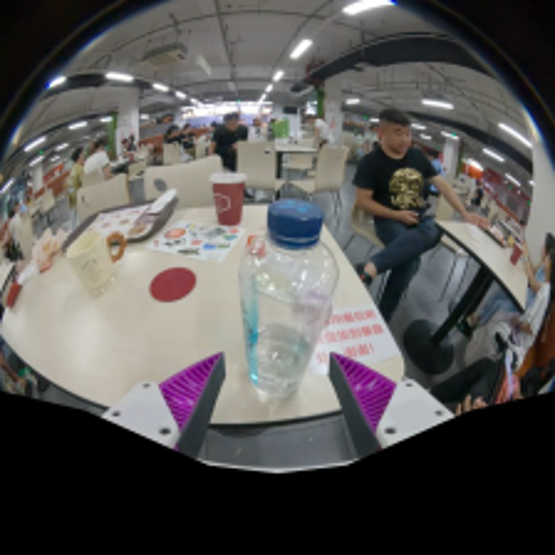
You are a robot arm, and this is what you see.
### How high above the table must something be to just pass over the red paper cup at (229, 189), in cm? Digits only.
11.9

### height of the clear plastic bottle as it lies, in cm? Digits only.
20.5

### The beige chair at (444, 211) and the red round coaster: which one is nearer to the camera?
red round coaster

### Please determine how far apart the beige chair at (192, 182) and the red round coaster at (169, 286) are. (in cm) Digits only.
62.0

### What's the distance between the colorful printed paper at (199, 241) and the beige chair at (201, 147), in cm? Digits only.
268.1

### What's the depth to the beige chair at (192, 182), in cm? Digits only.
78.7

